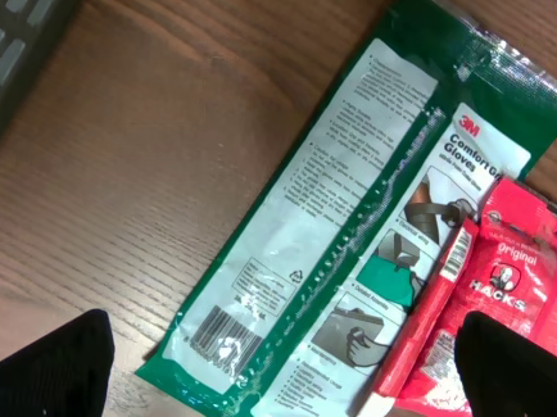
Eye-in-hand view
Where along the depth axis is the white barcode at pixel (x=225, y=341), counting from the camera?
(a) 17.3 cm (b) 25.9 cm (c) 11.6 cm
(b)

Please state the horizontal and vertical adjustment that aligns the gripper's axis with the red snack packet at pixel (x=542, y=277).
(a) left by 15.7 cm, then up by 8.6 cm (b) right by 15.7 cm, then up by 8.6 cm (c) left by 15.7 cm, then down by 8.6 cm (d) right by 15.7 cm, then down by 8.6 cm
(d)

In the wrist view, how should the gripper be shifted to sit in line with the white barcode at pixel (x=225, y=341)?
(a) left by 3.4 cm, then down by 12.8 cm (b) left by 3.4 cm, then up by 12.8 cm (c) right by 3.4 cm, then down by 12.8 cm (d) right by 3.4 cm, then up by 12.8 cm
(a)

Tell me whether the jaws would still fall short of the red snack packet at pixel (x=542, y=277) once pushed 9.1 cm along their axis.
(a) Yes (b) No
(a)

